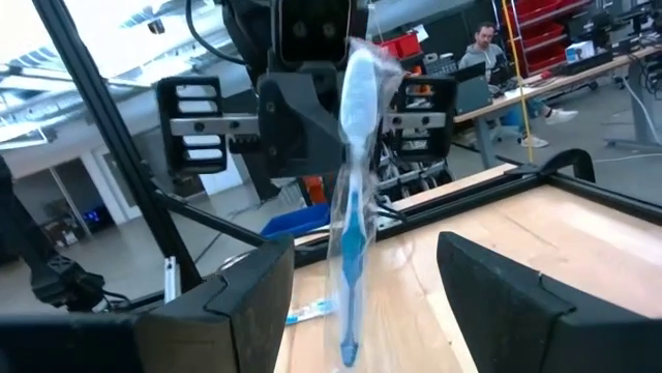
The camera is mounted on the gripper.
depth of the toothbrush at (350, 238) - 6 inches.
depth of point (114, 76) - 178 inches.
depth of point (559, 226) - 19 inches.
depth of point (249, 271) - 3 inches.
